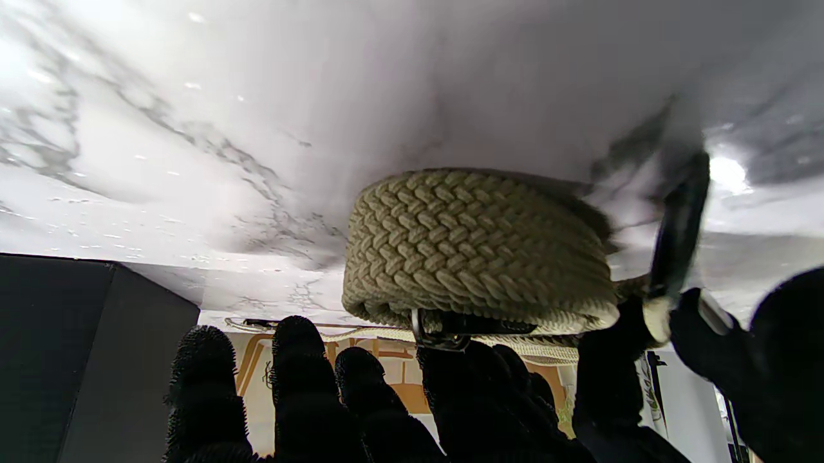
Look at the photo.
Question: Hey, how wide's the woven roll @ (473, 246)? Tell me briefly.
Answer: Roughly 3.0 cm.

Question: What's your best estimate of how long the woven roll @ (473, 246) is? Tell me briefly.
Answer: I make the woven roll @ (473, 246) about 6.3 cm.

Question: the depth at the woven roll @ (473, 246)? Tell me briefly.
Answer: Close to 7.0 cm.

